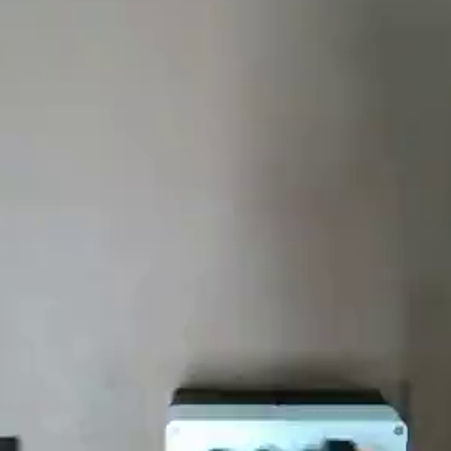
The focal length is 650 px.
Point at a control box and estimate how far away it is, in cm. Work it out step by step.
Pixel: (285, 448)
Opposite edges: (165, 448), (408, 448)
Apparent size = 408 - 165 = 243 px
Actual size ~ 17.2 cm
Distance from the camera = focal length * actual size / apparent size = 650 * 17.2 / 243 = 46.0 cm
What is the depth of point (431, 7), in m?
0.480
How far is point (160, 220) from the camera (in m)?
0.502
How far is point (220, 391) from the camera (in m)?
0.519
